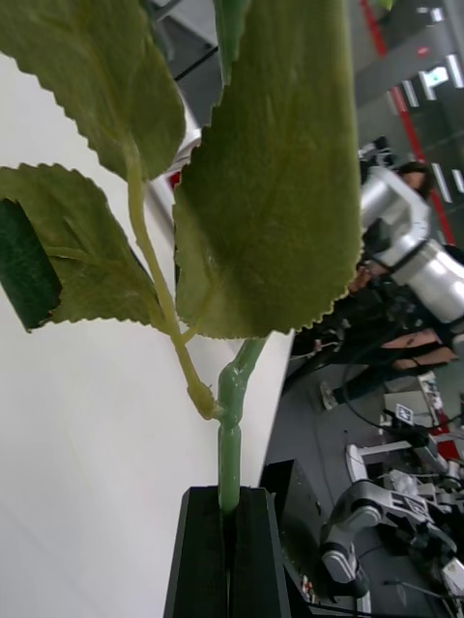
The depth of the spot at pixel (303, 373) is 131.5 cm.
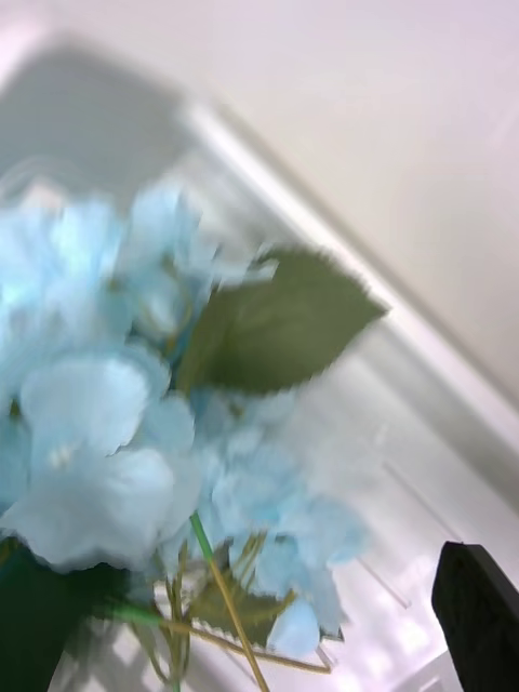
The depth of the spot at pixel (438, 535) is 24.6 cm.
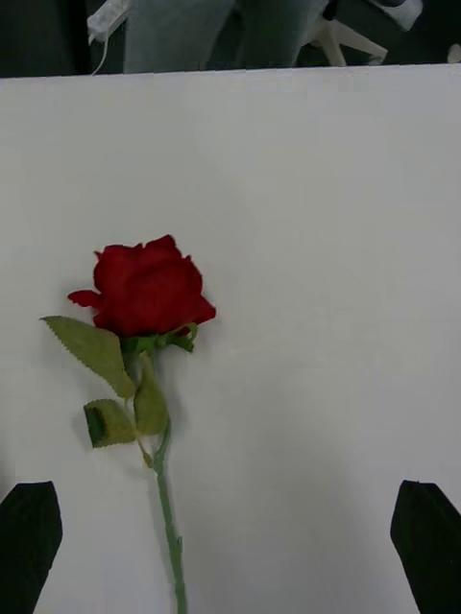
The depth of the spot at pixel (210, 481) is 26.1 cm.
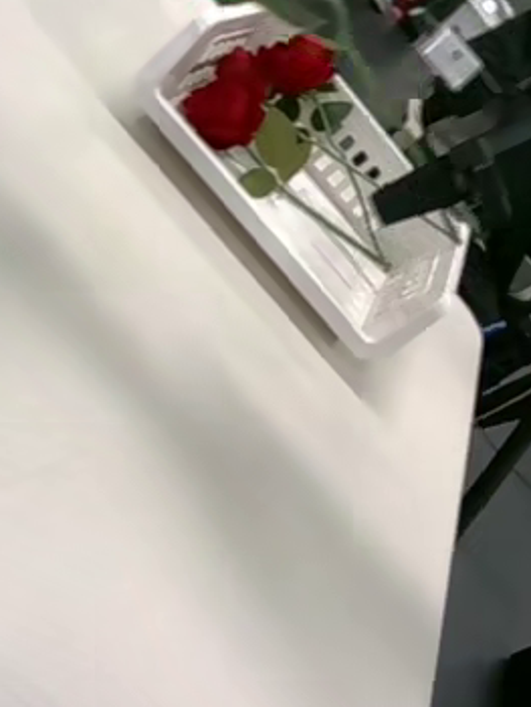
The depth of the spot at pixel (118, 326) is 58.9 cm.
